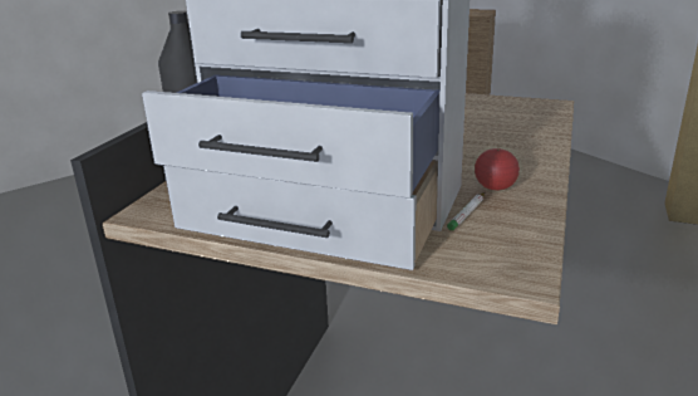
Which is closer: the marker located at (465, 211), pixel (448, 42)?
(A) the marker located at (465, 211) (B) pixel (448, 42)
B
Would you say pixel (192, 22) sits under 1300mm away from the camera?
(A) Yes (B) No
A
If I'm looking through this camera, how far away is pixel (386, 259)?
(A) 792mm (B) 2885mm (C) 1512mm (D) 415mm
A
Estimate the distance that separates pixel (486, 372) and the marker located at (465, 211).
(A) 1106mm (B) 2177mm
A
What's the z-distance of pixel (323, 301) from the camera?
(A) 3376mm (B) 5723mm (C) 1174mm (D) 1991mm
D
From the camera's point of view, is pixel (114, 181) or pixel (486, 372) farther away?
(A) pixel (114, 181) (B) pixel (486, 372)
B
